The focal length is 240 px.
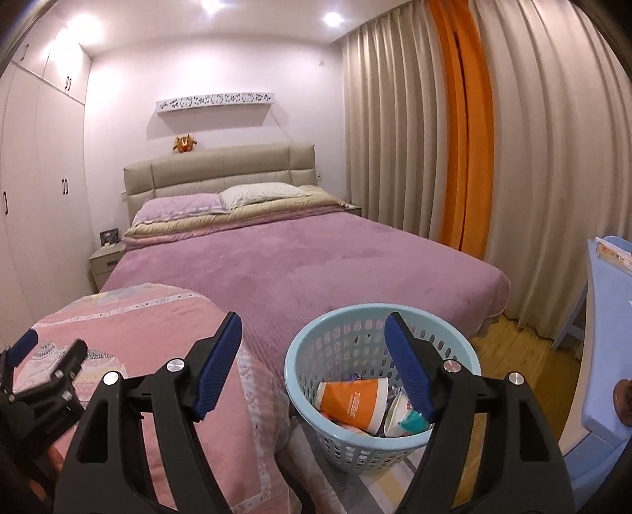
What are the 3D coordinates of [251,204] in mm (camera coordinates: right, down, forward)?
(-464, -380, 1694)

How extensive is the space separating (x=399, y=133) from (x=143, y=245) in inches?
84.62

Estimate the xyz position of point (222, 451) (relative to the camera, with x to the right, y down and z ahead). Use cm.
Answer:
(-8.7, 18.2, 16.1)

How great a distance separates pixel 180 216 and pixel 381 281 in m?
1.368

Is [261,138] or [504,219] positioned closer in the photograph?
[504,219]

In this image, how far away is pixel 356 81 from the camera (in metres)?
2.093

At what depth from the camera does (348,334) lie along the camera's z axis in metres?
0.409

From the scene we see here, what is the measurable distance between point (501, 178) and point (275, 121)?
6.922 ft

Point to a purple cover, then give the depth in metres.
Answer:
(316, 260), 1.036 metres

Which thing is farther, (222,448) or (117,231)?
(117,231)

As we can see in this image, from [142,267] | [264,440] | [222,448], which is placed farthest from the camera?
[142,267]

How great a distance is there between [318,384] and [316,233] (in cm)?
110.7

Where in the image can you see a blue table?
(604, 336)

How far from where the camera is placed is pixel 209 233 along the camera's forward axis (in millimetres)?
1505

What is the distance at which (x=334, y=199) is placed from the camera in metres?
1.938

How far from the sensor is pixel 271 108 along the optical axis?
84.23 inches

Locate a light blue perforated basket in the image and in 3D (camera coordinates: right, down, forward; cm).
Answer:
(336,431), at (2.1, 17.4, 19.8)

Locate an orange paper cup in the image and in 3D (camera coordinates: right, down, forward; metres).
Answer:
(351, 403), at (0.057, 0.232, 0.336)

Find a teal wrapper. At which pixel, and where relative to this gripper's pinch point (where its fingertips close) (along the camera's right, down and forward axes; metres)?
(415, 423), offset (0.147, 0.210, 0.148)

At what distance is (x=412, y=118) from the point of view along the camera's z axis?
1638 millimetres

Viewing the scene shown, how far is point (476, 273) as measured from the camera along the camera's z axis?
0.876 meters

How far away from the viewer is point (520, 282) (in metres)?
1.160

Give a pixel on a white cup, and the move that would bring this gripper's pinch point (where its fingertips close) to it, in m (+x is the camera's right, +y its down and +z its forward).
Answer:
(397, 413), offset (0.127, 0.209, 0.181)
